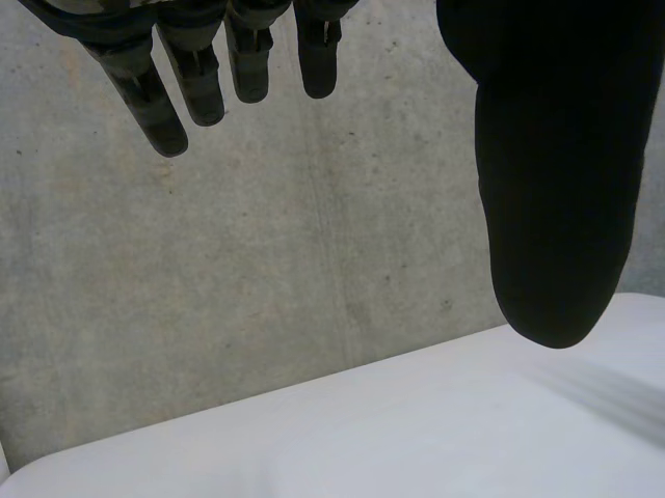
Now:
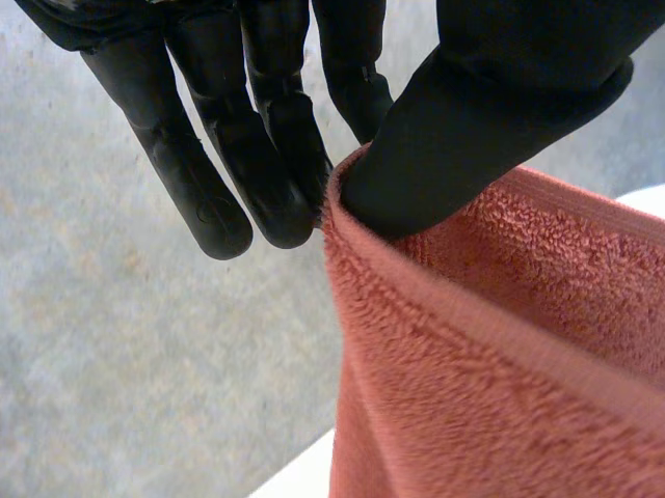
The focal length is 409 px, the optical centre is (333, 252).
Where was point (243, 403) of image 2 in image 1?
[212, 336]
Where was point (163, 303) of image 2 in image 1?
[176, 221]
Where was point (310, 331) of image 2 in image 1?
[294, 298]
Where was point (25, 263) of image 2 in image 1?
[70, 136]
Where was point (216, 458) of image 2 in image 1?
[170, 372]
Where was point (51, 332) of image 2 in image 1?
[70, 206]
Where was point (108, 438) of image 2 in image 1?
[85, 318]
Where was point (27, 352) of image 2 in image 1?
[43, 215]
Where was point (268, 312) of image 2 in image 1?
[265, 266]
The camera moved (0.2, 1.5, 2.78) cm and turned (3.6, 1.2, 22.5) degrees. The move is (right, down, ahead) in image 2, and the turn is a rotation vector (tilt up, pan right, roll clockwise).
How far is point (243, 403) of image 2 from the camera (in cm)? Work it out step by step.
Same point in image 1: (212, 336)
Lens distortion: small
Without the rotation = (212, 336) rotated by (-3.6, -1.2, -22.5) degrees = (248, 406)
Parallax in x = 248 - 243 = 5 px, too small to triangulate
Estimated depth ~ 64.8 cm
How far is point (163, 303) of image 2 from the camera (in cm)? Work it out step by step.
Same point in image 1: (176, 221)
Lens distortion: small
Without the rotation = (176, 221) rotated by (-3.6, -1.2, -22.5) degrees = (171, 311)
Parallax in x = 171 - 163 = 8 px, too small to triangulate
Estimated depth ~ 62.9 cm
